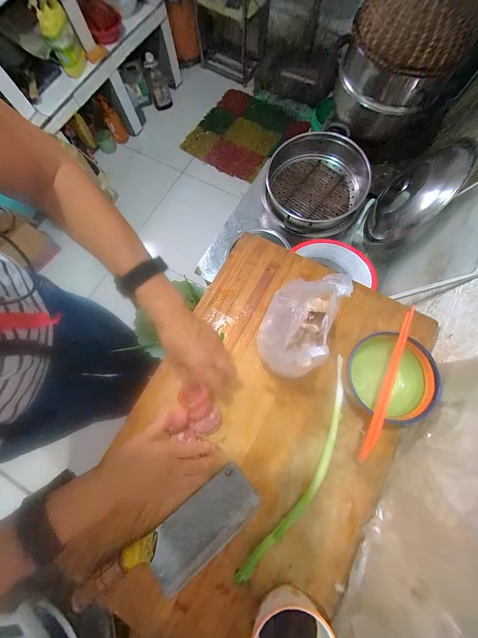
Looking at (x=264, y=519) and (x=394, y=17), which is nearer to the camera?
(x=264, y=519)

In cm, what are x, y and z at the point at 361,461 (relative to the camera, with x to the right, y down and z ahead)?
(20.4, 23.9, 39.3)

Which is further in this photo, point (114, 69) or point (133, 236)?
point (114, 69)

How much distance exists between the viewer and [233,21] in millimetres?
1179

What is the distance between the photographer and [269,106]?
143.5 cm

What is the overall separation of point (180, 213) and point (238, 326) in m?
1.42

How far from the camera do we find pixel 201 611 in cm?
34.5

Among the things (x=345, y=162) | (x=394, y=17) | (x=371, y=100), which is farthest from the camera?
(x=345, y=162)

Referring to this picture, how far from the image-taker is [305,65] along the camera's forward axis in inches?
44.25

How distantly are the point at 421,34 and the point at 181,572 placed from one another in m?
1.21

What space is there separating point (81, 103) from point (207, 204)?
0.76 meters

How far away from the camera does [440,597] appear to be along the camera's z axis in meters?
0.24

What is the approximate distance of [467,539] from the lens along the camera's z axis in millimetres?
226

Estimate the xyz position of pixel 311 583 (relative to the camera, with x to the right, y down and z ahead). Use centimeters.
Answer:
(10.9, 39.7, 35.4)

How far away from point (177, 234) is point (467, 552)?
5.930 ft

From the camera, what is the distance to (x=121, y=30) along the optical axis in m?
1.04

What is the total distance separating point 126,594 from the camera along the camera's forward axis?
34.6 cm

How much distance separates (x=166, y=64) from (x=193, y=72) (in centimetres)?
48.0

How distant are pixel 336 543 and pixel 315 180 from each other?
3.238 ft

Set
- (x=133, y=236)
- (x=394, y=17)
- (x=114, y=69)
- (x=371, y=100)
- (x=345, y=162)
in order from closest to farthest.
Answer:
(x=133, y=236), (x=394, y=17), (x=371, y=100), (x=345, y=162), (x=114, y=69)

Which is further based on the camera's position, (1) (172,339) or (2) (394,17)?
(2) (394,17)

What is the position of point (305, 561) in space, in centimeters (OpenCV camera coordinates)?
(10.3, 37.4, 36.3)

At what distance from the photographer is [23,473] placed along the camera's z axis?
1.720 feet
